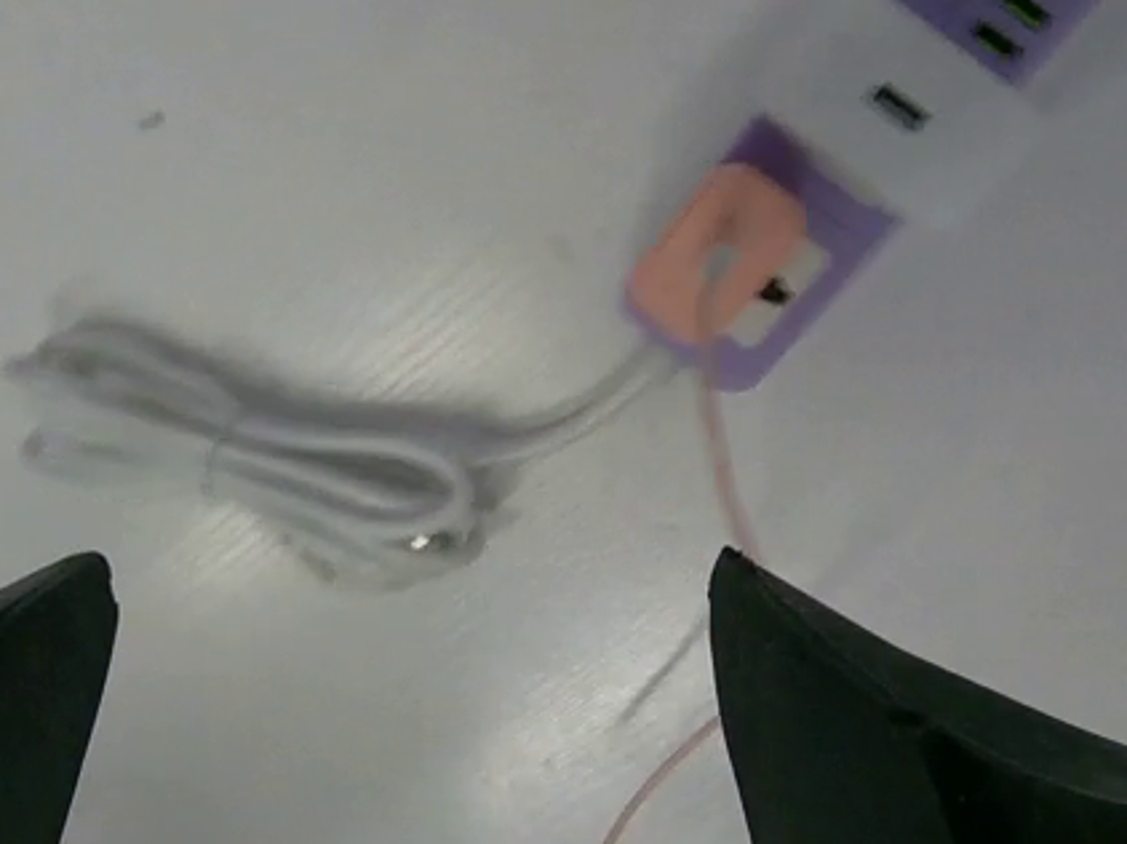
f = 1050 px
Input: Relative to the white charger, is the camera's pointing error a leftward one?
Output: yes
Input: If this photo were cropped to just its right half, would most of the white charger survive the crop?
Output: yes
